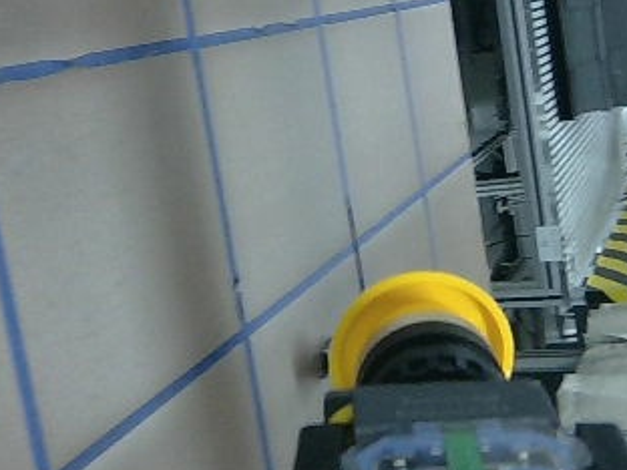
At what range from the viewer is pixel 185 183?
719 mm

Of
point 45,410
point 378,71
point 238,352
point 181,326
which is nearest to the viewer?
point 45,410

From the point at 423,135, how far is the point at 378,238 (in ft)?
0.729

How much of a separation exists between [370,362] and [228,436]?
60.1 centimetres

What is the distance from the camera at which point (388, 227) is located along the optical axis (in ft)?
3.583

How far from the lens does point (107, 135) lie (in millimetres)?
639

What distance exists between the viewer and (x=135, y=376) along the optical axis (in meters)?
0.656

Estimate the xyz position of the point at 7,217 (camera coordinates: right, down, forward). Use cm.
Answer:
(-17.6, -1.1, 55.4)

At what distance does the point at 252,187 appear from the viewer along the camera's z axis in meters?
0.810

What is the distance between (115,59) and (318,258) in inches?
13.38

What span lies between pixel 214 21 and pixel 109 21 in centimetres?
13.8

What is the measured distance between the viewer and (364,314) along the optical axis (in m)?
0.194

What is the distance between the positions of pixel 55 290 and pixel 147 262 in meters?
0.095

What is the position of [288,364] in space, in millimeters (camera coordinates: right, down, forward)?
(-22, 115, 854)

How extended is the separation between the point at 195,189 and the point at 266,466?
0.808 feet

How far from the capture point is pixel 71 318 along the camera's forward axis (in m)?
0.600

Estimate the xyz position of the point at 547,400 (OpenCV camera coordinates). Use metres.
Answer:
(0.037, 0.026, 0.149)

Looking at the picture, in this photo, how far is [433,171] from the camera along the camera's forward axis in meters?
1.252

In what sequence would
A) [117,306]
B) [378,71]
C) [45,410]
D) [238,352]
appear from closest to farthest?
[45,410] → [117,306] → [238,352] → [378,71]

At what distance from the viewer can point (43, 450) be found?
57.5 cm

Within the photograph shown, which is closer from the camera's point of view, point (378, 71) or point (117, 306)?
point (117, 306)

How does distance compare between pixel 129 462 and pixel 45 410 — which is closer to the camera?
pixel 45 410

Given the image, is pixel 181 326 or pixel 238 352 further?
pixel 238 352
